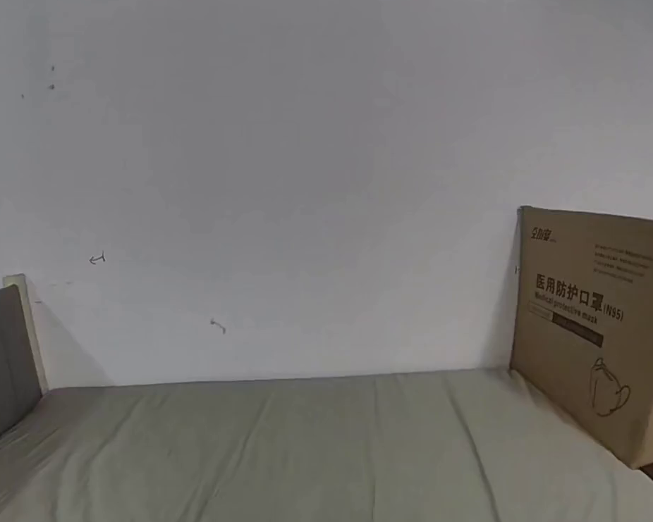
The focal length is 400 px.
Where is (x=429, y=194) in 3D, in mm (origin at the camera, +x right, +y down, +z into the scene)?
(293, -192, 1128)

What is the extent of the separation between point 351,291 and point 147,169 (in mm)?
645

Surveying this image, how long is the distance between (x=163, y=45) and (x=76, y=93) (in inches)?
10.99

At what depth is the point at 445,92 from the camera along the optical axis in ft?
3.62

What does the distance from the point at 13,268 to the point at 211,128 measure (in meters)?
0.72

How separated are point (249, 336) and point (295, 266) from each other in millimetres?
233

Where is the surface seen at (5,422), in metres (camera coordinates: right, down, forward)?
(-0.794, 0.382, 0.717)

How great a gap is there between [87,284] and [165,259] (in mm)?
249

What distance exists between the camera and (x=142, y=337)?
1.04 m

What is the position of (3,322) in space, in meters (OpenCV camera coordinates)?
(-0.835, 0.127, 0.803)

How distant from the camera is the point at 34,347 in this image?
38.00 inches

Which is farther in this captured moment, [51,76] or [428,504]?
[51,76]

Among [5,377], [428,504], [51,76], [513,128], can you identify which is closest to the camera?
[428,504]

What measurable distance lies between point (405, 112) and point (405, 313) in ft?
1.84

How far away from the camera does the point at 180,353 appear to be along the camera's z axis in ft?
3.48

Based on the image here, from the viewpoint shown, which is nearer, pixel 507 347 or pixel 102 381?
pixel 102 381

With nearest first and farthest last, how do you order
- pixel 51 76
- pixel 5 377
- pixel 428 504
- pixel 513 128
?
pixel 428 504 < pixel 5 377 < pixel 51 76 < pixel 513 128

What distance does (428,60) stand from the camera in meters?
1.08

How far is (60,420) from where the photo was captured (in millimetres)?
781

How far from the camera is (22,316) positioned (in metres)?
0.90

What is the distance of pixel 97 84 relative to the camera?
951 millimetres

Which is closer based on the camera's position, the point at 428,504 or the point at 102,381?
the point at 428,504

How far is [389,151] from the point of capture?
109.8 centimetres
